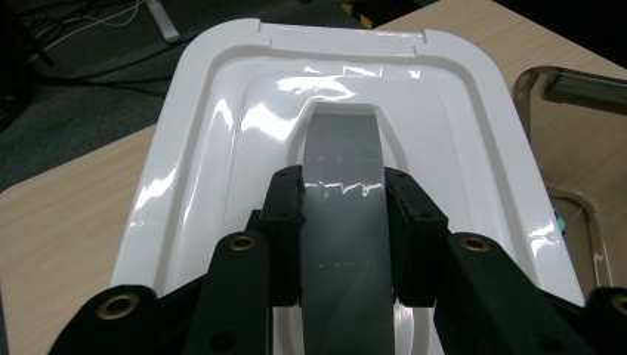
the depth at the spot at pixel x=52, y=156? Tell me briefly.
Estimated at 118.6 cm.

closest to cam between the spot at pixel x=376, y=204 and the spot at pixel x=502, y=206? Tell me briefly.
That's the spot at pixel x=376, y=204.

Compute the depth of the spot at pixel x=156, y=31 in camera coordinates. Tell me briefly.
Close to 163.0 cm.

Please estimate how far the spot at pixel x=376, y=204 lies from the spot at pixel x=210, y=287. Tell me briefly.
Looks like 4.7 cm.

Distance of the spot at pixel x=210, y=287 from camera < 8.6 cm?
Yes

